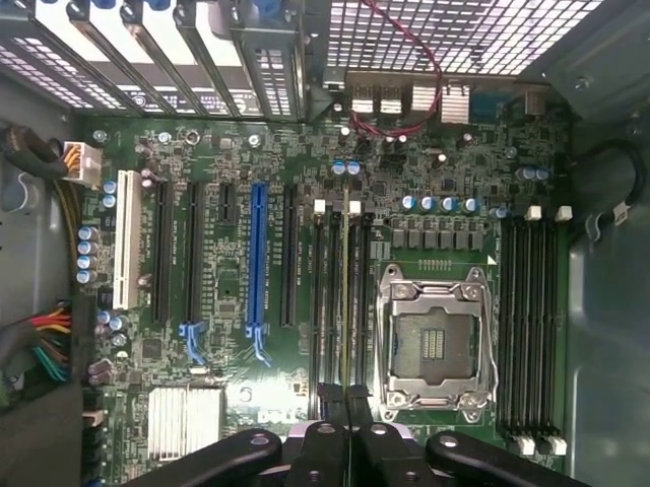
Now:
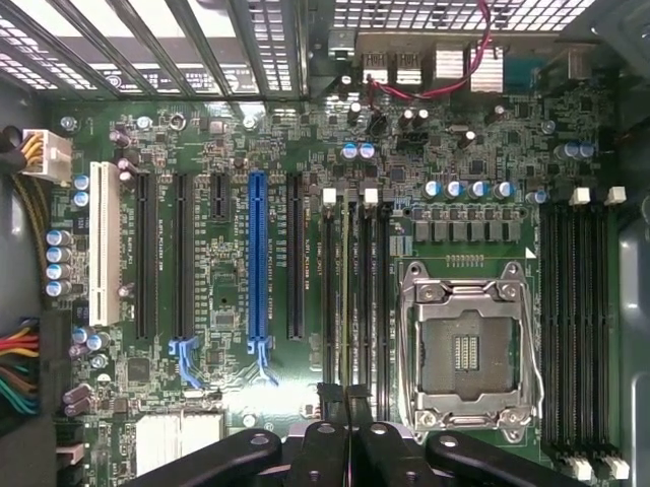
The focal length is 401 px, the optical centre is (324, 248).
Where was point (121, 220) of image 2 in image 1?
[141, 220]
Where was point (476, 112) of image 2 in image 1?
[449, 137]
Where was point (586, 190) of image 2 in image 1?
[538, 208]
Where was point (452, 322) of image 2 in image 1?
[421, 317]
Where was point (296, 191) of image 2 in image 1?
[291, 200]
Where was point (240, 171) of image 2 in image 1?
[244, 182]
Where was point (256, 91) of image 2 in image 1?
[260, 114]
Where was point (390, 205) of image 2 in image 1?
[371, 215]
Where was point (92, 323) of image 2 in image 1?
[115, 306]
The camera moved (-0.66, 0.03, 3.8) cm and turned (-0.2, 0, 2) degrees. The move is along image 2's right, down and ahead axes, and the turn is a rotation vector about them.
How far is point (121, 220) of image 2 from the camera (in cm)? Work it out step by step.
In image 1: (141, 220)
Lens distortion: small
With the camera's turn undone = (141, 220) rotated by (0.2, 0, -2) degrees = (140, 225)
Parallax in x = 140 - 121 = 19 px
Pixels from centre = 140 - 324 = -184 px
Depth = (focal length * move right - pixels from centre * move ahead) / parallax = (401 * (-0.66) - (-184) * 3.8) / 19 = (-264.66 - (-699.2)) / 19 = 434.54 / 19 = 22.9 cm
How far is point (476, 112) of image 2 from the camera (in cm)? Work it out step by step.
In image 1: (449, 137)
Lens distortion: small
With the camera's turn undone = (449, 137) rotated by (0.2, 0, -2) degrees = (445, 131)
Parallax in x = 445 - 476 = -31 px
Pixels from centre = 445 - 324 = 121 px
Depth = (focal length * move right - pixels from centre * move ahead) / parallax = (401 * (-0.66) - 121 * 3.8) / (-31) = (-264.66 - 459.8) / (-31) = -724.46 / (-31) = 23.4 cm
